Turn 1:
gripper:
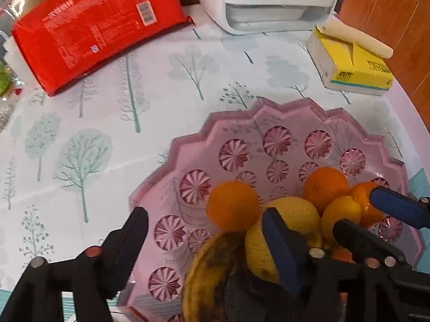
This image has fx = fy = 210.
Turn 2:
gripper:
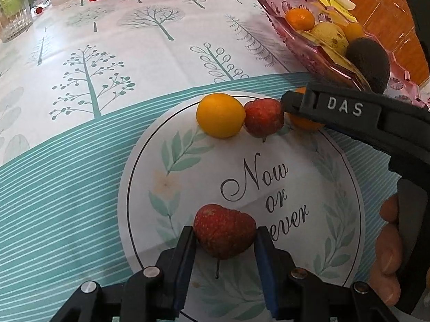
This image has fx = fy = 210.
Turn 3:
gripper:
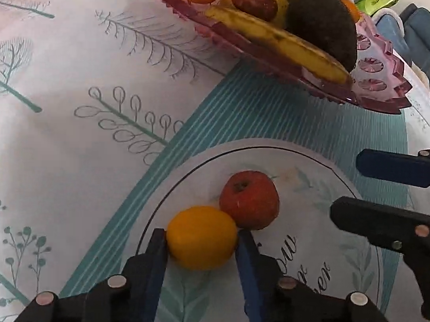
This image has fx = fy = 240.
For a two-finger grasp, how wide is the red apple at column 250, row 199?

About 1.3 inches.

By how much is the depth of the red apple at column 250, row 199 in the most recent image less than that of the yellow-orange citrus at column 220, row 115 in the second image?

0.8 inches.

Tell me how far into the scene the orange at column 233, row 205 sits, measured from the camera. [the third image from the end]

About 5.9 inches.

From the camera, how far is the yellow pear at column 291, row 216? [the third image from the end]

About 5.3 inches.

